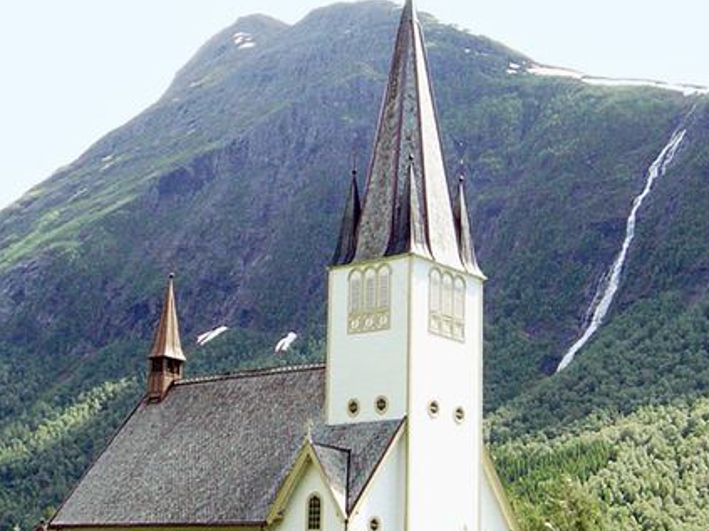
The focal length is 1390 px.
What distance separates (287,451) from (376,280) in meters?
7.38

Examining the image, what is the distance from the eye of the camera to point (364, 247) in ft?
179

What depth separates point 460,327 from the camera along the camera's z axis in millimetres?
54133

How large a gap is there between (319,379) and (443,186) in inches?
363

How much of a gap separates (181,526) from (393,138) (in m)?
17.4

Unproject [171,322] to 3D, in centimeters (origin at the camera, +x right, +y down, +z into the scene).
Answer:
(-860, 269, 6533)

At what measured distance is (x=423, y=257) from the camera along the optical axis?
52.6m

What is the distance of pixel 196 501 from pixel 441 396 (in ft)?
34.4

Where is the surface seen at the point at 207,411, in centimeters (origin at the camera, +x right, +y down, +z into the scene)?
(-629, 622, 5915)

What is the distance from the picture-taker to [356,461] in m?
50.0

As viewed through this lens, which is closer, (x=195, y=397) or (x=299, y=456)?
(x=299, y=456)

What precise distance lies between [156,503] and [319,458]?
9.94 m

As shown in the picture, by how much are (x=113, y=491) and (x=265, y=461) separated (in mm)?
8855

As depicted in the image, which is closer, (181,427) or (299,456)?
(299,456)

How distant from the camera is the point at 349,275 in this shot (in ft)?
179

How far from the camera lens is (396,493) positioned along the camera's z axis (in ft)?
163

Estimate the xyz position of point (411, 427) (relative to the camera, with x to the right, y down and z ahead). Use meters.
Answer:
(2.07, 5.91, 50.47)

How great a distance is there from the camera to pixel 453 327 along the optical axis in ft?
176

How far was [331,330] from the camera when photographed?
5420 cm

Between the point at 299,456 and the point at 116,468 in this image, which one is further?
the point at 116,468

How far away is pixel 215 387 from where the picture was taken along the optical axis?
198 feet
